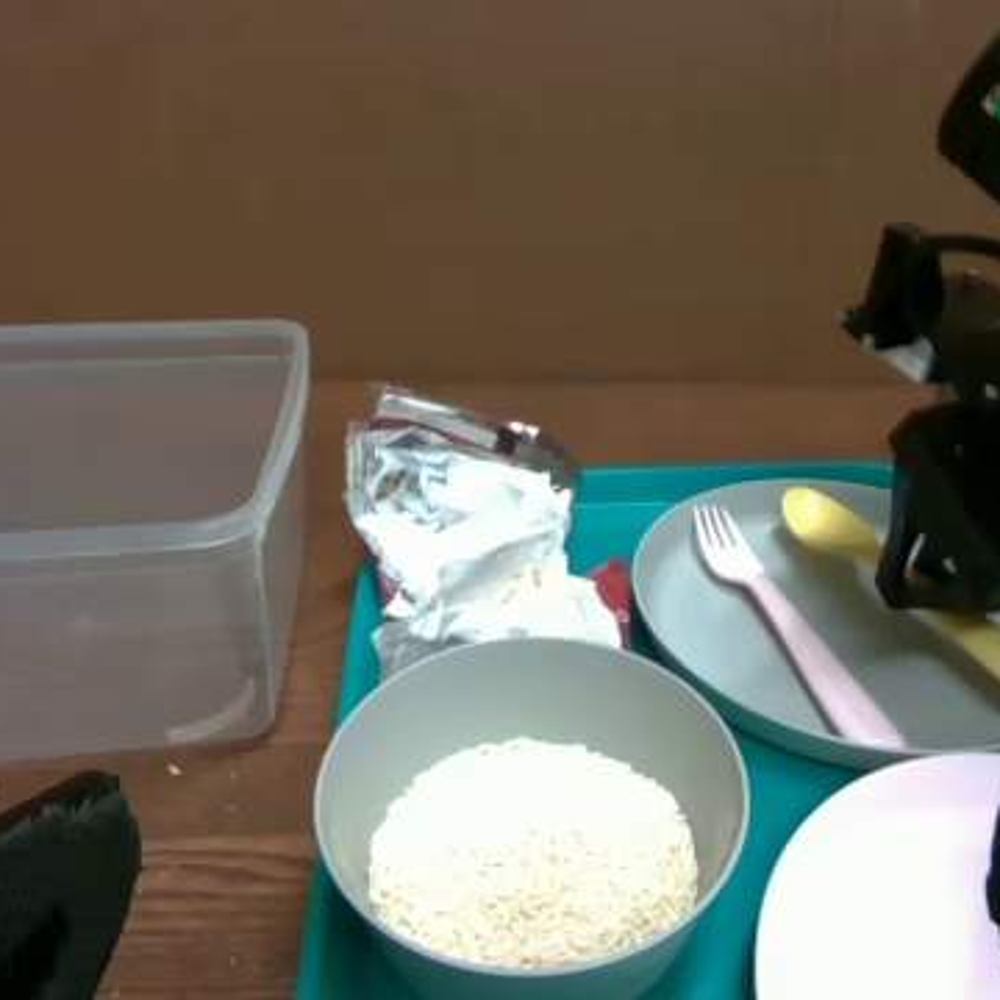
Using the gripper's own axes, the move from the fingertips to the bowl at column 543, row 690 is 0.008 m to the left, 0.117 m down and 0.174 m forward.
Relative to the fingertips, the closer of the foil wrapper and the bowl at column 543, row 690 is the bowl.
